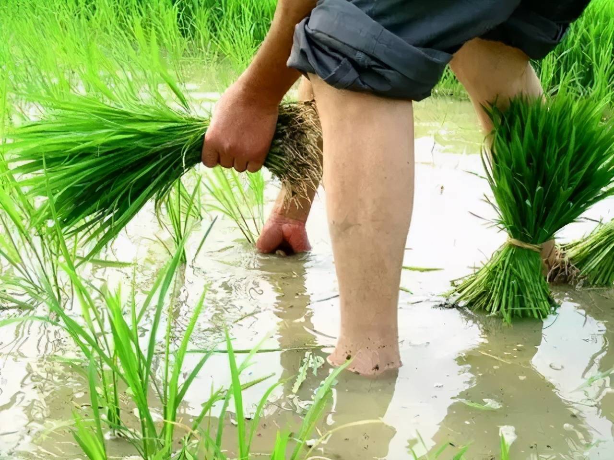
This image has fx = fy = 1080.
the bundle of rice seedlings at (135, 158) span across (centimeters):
16.0
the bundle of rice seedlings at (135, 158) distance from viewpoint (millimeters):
1487
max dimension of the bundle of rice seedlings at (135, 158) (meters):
0.420
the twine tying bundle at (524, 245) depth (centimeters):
152.4
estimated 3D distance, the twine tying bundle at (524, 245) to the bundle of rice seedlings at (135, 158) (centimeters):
56.0
